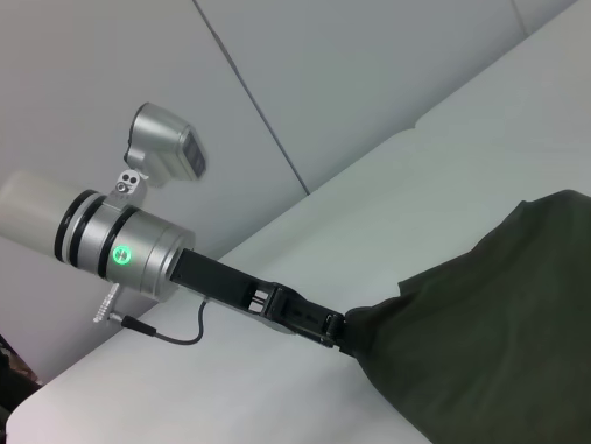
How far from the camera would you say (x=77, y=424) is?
70.6 cm

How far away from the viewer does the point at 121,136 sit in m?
0.80

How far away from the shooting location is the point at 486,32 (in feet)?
3.08

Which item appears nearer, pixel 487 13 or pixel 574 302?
pixel 574 302

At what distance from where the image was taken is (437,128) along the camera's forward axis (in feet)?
2.78

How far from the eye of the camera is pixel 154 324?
809mm

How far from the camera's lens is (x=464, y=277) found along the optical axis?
1.758 ft

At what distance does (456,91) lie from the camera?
3.027 ft

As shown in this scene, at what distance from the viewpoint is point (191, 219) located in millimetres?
865

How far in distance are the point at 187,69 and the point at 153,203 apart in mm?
162

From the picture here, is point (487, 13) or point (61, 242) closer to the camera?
point (61, 242)

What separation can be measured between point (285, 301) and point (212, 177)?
1.363 feet

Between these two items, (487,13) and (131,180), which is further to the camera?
(487,13)

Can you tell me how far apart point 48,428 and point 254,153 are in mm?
377

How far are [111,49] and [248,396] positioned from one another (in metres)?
0.41

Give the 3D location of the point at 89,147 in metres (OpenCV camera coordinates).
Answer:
(-0.228, -0.083, 0.794)

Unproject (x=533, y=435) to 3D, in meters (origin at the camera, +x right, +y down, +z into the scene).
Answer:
(0.134, 0.120, 0.399)
